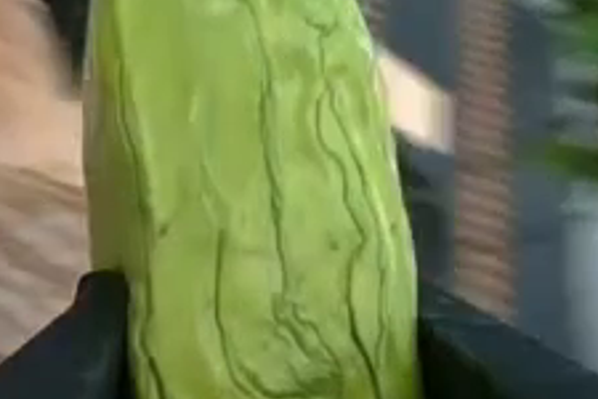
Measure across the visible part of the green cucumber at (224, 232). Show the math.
Physical span ≈ 3.8 cm
Edge pixels: (94, 246), (404, 214)
Apparent span = √((404 − 94)² + (246 − 214)²) = 312 px
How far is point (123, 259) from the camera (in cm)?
10.0
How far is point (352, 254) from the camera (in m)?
0.091
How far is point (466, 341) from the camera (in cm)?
8.5
